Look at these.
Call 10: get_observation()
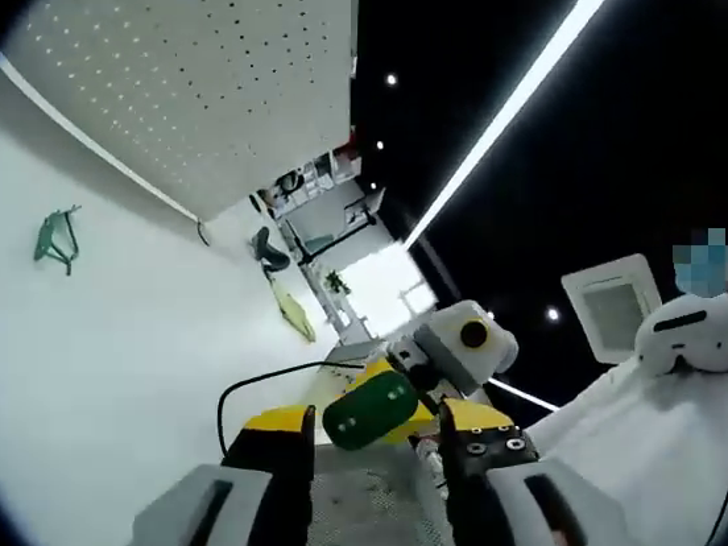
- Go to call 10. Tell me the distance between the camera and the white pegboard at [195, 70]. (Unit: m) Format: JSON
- {"answer_m": 0.22}
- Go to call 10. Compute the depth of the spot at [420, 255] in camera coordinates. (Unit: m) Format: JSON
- {"answer_m": 6.05}
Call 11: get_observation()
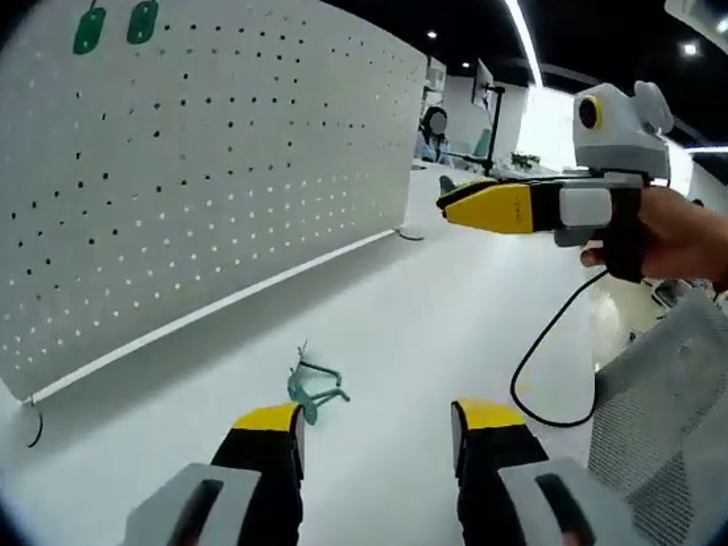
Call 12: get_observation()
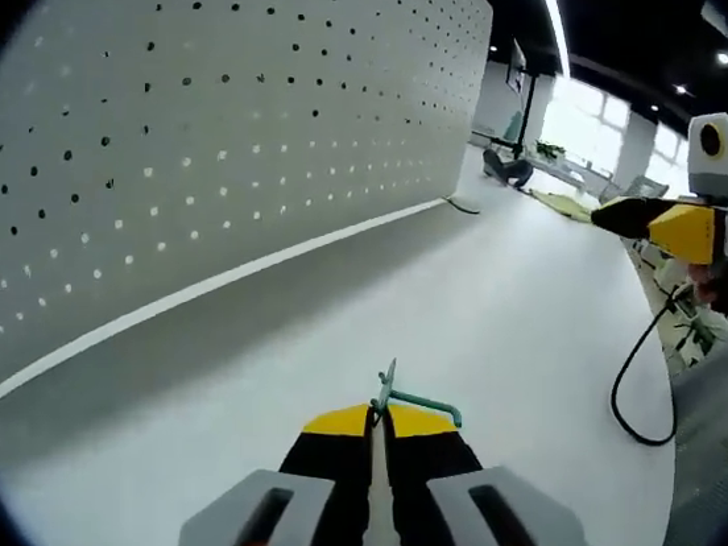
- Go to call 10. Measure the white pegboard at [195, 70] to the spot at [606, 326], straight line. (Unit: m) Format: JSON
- {"answer_m": 2.67}
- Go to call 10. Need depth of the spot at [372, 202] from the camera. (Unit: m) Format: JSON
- {"answer_m": 2.31}
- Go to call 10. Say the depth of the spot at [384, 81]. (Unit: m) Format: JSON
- {"answer_m": 3.34}
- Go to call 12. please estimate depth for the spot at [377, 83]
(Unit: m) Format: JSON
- {"answer_m": 0.22}
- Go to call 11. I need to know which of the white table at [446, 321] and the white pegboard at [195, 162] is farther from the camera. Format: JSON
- {"answer": "white table"}
